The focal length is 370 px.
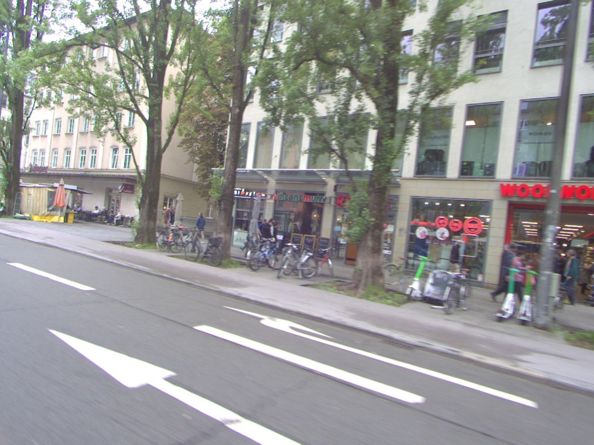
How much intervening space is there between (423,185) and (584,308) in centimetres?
716

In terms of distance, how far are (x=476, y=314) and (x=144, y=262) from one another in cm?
933

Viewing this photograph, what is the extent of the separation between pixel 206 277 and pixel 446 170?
37.4 ft

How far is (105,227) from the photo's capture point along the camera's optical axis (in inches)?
976

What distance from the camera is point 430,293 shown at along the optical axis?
9749 millimetres

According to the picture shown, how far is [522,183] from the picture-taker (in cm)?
1411

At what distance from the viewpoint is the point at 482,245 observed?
14748mm

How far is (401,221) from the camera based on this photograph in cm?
1660

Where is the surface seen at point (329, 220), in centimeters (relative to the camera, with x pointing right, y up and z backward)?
(164, 10, -1861)

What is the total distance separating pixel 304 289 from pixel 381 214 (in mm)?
2950

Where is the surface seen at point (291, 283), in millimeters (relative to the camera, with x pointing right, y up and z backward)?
(-141, -1662, -10333)

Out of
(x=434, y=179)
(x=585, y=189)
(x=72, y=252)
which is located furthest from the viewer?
(x=434, y=179)

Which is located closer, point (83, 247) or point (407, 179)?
point (83, 247)

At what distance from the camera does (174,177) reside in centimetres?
2967

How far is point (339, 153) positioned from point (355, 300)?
13.1 feet

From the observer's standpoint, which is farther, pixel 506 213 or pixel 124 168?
pixel 124 168

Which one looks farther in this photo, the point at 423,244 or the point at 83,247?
the point at 423,244

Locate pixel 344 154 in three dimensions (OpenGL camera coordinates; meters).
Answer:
(1.34, 1.85, -10.38)

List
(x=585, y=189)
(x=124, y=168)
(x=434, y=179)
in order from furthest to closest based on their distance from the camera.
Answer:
(x=124, y=168) → (x=434, y=179) → (x=585, y=189)

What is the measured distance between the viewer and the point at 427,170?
16410 mm

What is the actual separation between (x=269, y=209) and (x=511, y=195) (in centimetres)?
1188

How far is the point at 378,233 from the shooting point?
10.3m

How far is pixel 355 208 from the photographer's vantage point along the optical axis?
1044 centimetres
